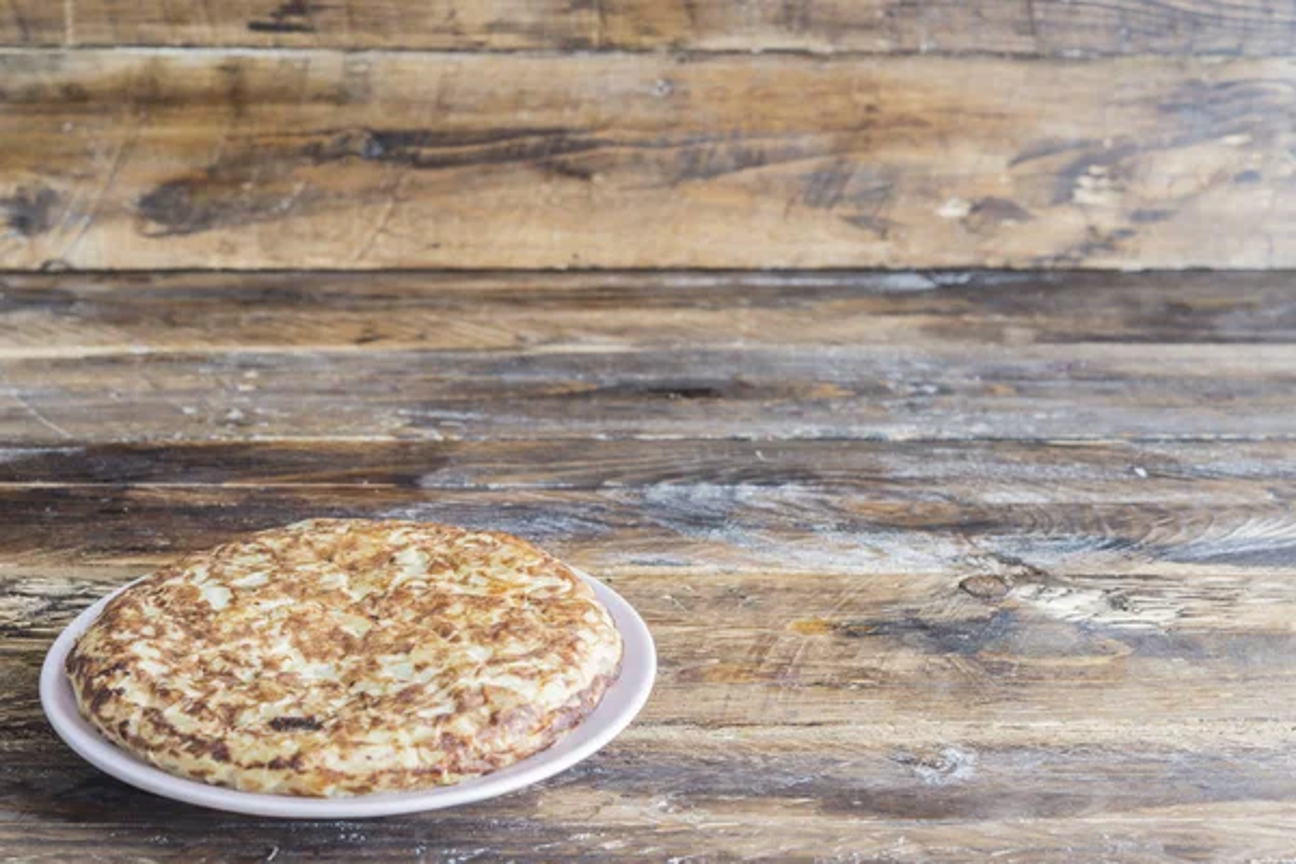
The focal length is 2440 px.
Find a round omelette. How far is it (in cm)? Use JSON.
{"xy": [348, 657], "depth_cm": 107.4}
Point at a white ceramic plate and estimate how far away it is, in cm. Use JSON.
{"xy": [383, 802], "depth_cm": 100.0}
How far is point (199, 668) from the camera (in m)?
1.063
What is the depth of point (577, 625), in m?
1.111
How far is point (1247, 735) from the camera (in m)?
1.161
